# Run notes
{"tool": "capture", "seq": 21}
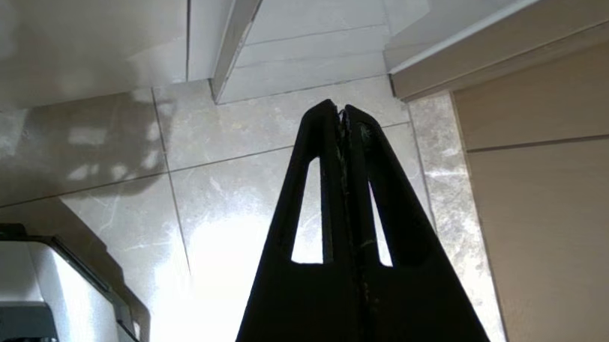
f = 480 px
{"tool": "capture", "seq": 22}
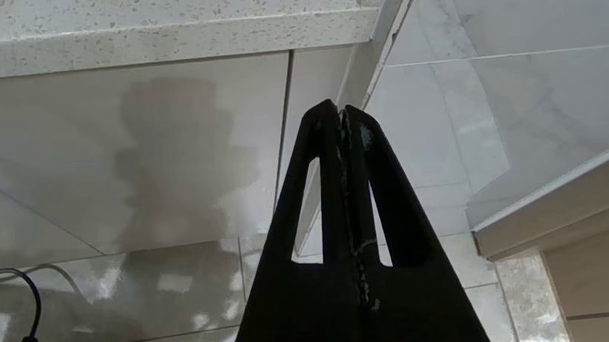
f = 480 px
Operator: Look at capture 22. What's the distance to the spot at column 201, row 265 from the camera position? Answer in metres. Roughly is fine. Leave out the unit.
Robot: 1.01
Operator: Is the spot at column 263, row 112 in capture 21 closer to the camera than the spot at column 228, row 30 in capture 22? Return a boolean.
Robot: false
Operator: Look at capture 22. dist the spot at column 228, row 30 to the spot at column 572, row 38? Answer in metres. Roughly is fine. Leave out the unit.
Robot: 0.25
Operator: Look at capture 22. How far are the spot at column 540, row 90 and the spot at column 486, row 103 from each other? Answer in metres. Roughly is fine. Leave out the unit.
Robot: 0.05
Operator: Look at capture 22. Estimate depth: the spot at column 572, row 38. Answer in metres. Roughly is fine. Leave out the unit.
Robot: 0.35
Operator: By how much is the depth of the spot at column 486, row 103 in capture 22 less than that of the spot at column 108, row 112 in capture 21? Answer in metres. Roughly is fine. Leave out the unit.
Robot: 0.49
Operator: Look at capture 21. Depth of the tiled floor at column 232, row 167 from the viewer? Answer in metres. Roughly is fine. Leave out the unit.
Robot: 1.01
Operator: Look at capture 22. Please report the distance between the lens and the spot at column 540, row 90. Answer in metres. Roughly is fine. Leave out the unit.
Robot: 0.43
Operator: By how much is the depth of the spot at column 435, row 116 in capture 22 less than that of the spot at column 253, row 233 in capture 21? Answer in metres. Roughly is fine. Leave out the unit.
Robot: 0.58
